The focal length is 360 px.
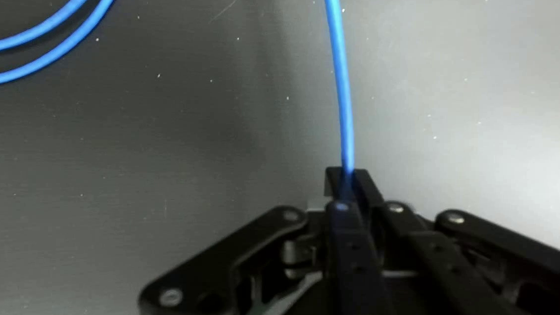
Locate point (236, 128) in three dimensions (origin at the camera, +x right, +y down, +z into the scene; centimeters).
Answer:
(-2.9, -1.9, 23.9)

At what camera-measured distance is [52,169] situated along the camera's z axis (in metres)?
0.25

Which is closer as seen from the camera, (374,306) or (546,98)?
(374,306)

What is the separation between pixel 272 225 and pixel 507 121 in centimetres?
19.4

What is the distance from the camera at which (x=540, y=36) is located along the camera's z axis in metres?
0.23

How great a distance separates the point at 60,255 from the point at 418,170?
0.25m

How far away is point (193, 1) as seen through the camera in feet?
0.76

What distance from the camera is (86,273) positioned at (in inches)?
10.19

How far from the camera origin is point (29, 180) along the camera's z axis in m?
0.25

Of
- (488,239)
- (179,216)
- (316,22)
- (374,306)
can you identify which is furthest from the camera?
(179,216)

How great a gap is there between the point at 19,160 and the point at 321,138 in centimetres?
20.7

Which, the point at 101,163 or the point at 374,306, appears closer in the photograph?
the point at 374,306

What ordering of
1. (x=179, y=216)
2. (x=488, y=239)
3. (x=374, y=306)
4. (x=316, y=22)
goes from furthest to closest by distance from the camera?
1. (x=179, y=216)
2. (x=316, y=22)
3. (x=488, y=239)
4. (x=374, y=306)

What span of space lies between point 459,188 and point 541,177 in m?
0.05

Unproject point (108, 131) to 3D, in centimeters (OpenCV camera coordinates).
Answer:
(-11.5, -1.8, 24.4)

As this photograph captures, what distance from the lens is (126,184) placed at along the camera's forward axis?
9.78 inches

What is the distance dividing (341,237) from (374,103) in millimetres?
150

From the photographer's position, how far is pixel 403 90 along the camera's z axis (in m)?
0.23

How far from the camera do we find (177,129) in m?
0.24

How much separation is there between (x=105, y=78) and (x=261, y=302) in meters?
0.20

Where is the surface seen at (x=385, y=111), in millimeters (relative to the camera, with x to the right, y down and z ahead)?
(68, -30, 234)

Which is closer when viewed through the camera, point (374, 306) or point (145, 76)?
point (374, 306)

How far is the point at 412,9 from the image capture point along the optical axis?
225 mm
